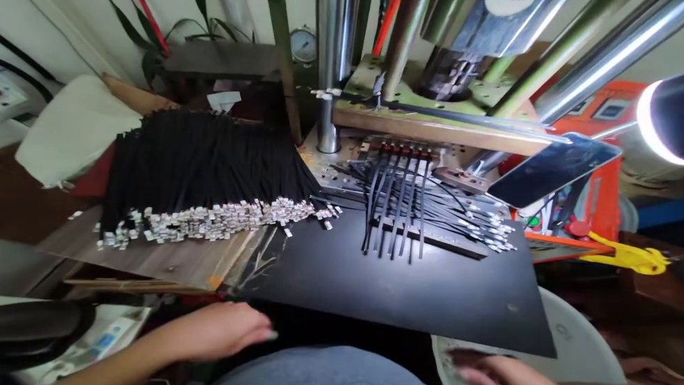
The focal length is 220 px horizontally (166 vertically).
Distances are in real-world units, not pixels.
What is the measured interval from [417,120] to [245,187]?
26.6 centimetres

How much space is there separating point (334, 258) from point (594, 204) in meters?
0.599

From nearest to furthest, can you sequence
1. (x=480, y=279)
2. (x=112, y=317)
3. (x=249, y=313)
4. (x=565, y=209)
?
1. (x=249, y=313)
2. (x=480, y=279)
3. (x=565, y=209)
4. (x=112, y=317)

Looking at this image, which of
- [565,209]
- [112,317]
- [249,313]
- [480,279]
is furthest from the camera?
[112,317]

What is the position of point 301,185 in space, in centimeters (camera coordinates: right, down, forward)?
(-7.2, -1.4, 38.6)

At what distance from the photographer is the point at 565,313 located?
595 millimetres

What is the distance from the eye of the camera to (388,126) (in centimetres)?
27.8

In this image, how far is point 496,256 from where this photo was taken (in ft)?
1.150

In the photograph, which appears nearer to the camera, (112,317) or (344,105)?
(344,105)

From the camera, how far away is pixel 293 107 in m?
0.418

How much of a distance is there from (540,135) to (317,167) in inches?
13.38

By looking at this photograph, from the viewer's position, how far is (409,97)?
1.014 feet

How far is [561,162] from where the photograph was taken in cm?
35.9

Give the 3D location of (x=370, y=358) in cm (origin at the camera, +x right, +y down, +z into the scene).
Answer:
(3.5, 27.6, 25.3)

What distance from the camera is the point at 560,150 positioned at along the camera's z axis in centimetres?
35.1

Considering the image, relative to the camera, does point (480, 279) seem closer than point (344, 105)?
No

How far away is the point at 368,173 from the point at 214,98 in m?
0.859

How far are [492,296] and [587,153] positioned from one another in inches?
12.64

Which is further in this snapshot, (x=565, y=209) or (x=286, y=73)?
(x=565, y=209)

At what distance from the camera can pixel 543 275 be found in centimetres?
113.3

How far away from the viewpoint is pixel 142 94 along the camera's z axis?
67.3 centimetres

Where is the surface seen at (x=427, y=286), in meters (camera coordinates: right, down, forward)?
(0.125, 0.183, 0.307)

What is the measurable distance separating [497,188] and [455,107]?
0.802 feet
